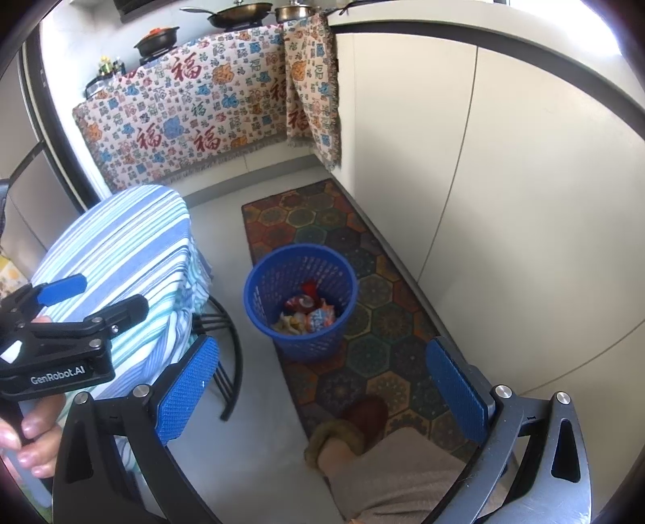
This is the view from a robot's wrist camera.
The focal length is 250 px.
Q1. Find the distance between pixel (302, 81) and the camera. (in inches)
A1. Roughly 29.7 in from the viewpoint.

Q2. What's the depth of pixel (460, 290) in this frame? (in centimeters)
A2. Maybe 51.4 cm.

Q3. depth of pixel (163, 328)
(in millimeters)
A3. The camera is 290 mm from pixel (163, 328).

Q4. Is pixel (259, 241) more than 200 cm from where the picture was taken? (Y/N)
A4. N

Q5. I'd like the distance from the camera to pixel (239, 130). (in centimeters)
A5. Maybe 95.8 cm.

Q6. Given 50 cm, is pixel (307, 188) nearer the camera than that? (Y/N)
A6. N

